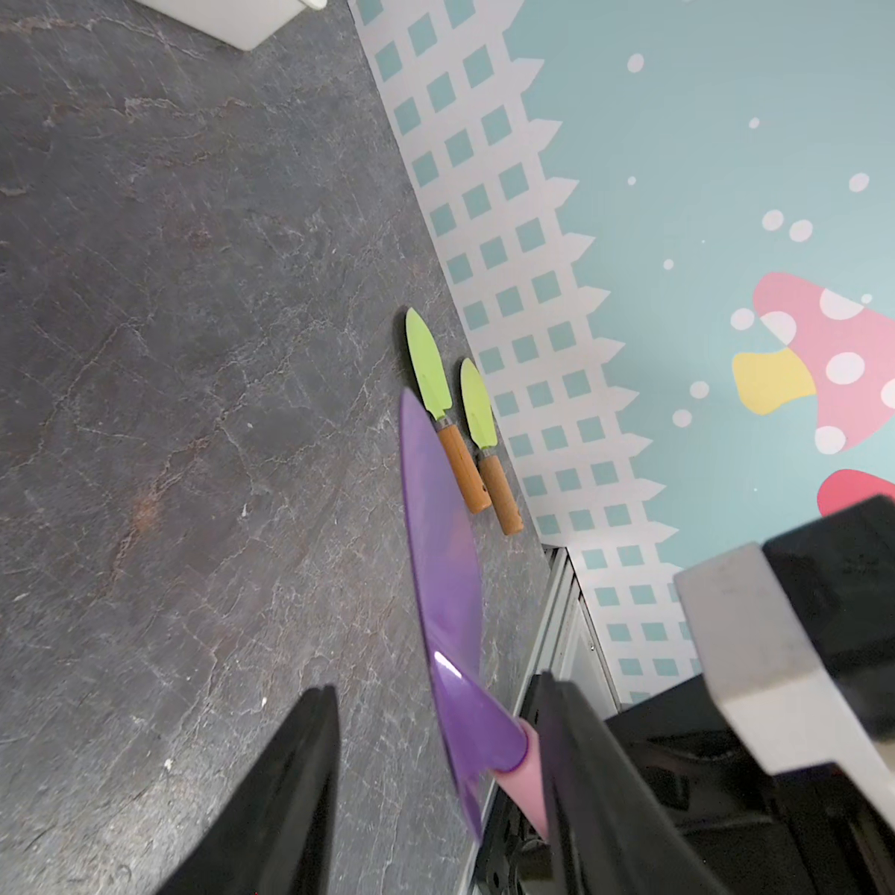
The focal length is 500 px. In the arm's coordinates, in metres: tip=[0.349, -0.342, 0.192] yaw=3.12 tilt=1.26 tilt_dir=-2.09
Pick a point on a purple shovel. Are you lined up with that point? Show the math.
Purple shovel: pixel (492, 740)
Spot straight below the gripper: (21, 729)
Error right in the image ~ 0.060 m
Error up in the image ~ -0.003 m
Image right, in the arm's axes = (cos(yaw), sin(yaw)) = (cos(3.12), sin(3.12)) = (-1.000, 0.022)
Image up, in the arm's axes = (-sin(yaw), cos(yaw)) = (-0.022, -1.000)
Move = error right * image right + error up * image up = 0.060 * (-1.000, 0.022) + (-0.003) * (-0.022, -1.000) = (-0.060, 0.004) m
New position = tip + move = (0.349, -0.342) + (-0.060, 0.004) = (0.289, -0.338) m
Length of the move = sqrt((-0.060)**2 + 0.004**2) = 0.060 m
Lined up (within 0.02 m)? 0.060 >= 0.02, so no
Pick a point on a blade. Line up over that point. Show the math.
Blade: pixel (427, 365)
Spot straight below the gripper: (21, 729)
Error right in the image ~ 0.238 m
Error up in the image ~ 0.297 m
Image right, in the arm's axes = (cos(yaw), sin(yaw)) = (cos(3.12), sin(3.12)) = (-1.000, 0.022)
Image up, in the arm's axes = (-sin(yaw), cos(yaw)) = (-0.022, -1.000)
Move = error right * image right + error up * image up = 0.238 * (-1.000, 0.022) + 0.297 * (-0.022, -1.000) = (-0.245, -0.292) m
New position = tip + move = (0.349, -0.342) + (-0.245, -0.292) = (0.104, -0.634) m
Length of the move = sqrt((-0.245)**2 + (-0.292)**2) = 0.381 m
Lined up before the move (within 0.02 m)? 0.381 >= 0.02, so no
